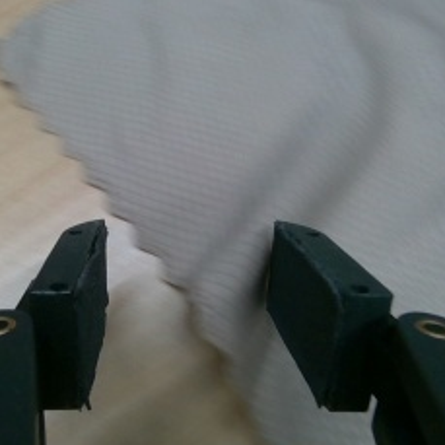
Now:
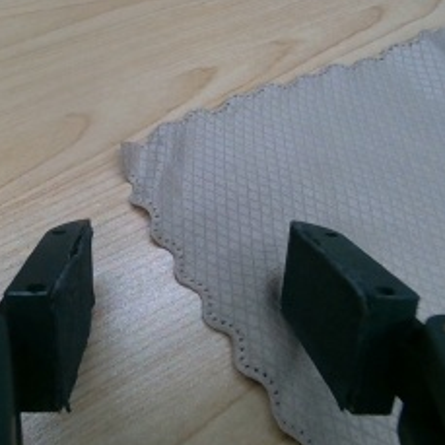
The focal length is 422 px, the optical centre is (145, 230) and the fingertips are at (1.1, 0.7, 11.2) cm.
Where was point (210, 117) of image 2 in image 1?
[62, 6]
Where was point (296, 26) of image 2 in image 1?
out of view
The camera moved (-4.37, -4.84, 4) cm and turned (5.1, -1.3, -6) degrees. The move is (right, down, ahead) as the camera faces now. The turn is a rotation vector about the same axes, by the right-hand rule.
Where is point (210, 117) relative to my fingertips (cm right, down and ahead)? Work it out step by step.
Match in image 1: (62, 6)
Lens distortion: small
With the camera's turn undone = (62, 6) rotated by (-5.1, 1.3, 6) degrees = (96, 46)
Shift in x = 96 - 210 = -114 px
Pixels from centre = 96 - 145 = -49 px
Depth = (focal length · move right - pixels from centre · move ahead) / shift = (422 · (-4.37) - (-49) · 4) / (-114) = (-1844.14 - (-196)) / (-114) = -1648.14 / (-114) = 14.5 cm
Right of the camera = (x - centre x) · depth / focal length = (210 - 145) · 14.5 / 422 = 2.2 cm
Down from the camera = (y - centre y) · depth / focal length = (117 - 230) · 14.5 / 422 = -3.9 cm
Offset = (right, down, depth) - fingertips = (2.2, -3.9, 14.5) - (1.1, 0.7, 11.2) = (1.1, -4.6, 3.3) cm
Between the fingers? no
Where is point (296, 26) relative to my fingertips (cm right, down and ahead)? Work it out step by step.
Match in image 1: out of view, so can't triangulate
Estimated depth ≈ 16.9 cm
Right of the camera = (x - centre x) · depth / focal length = (296 - 145) · 16.9 / 422 = 6.0 cm
Down from the camera = (y - centre y) · depth / focal length = (26 - 230) · 16.9 / 422 = -8.2 cm
Offset = (right, down, depth) - fingertips = (6.0, -8.2, 16.9) - (1.1, 0.7, 11.2) = (4.9, -8.9, 5.7) cm
Between the fingers? no
